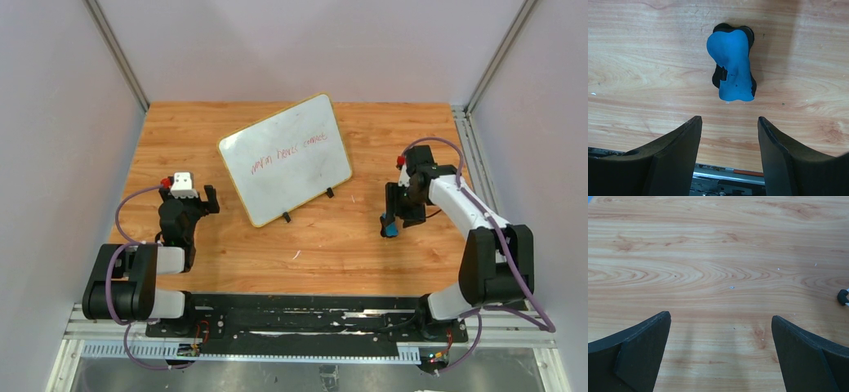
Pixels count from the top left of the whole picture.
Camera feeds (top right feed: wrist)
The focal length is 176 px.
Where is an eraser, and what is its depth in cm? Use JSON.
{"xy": [732, 71], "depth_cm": 15.8}
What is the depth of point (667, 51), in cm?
18.1
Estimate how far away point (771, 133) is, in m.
0.10
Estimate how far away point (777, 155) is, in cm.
8.3
